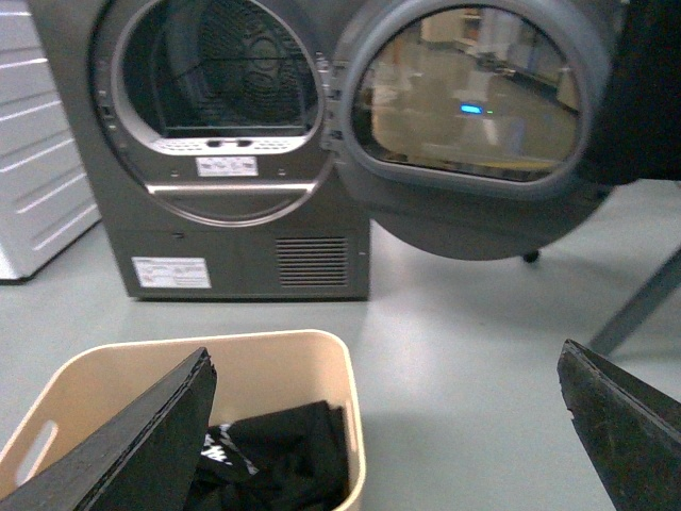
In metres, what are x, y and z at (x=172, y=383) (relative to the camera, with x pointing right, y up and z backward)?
(-0.034, -0.025, -0.084)

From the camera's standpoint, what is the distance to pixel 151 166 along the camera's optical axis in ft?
2.851

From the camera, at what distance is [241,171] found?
861 millimetres

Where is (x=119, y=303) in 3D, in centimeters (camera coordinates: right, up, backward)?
(-54.0, -10.5, -103.0)

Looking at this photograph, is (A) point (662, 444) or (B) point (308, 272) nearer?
(A) point (662, 444)

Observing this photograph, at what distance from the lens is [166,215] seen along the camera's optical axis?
91.3 cm

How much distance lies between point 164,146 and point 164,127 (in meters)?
0.064

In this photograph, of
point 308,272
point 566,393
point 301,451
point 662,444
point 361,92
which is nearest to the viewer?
point 662,444

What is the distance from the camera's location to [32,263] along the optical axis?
3.648ft

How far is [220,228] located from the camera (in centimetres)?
92.0

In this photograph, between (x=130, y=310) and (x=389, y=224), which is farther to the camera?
(x=130, y=310)

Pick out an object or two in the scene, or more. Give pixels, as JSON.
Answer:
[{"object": "clothes hanger", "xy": [638, 303]}, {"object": "open dryer door", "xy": [468, 118]}]

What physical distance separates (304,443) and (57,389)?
1.013 feet

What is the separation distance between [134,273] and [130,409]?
1038 millimetres

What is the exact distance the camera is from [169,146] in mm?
867

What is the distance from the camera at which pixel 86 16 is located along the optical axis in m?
0.724

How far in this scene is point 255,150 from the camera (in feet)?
2.767

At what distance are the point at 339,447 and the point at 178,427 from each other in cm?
53.2
